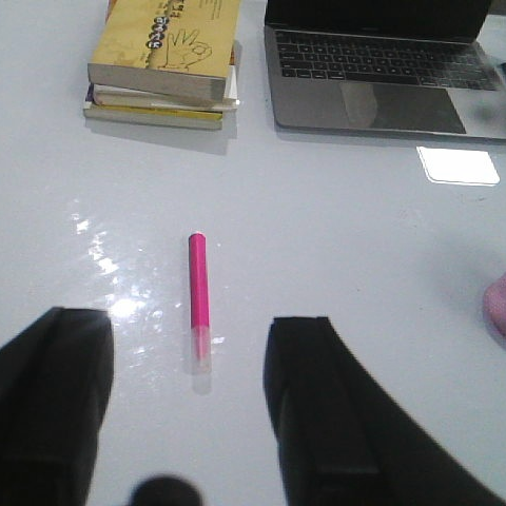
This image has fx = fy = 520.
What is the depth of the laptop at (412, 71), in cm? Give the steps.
Physical span ~ 30.3 cm
Edges: (269, 71), (495, 71)
Span in the image = 495 - 269 = 226 px
Depth = focal length * physical span / span in the image = 520 * 30.3 / 226 = 69.7 cm
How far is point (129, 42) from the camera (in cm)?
55.8
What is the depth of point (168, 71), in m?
0.530
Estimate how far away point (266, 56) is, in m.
0.675
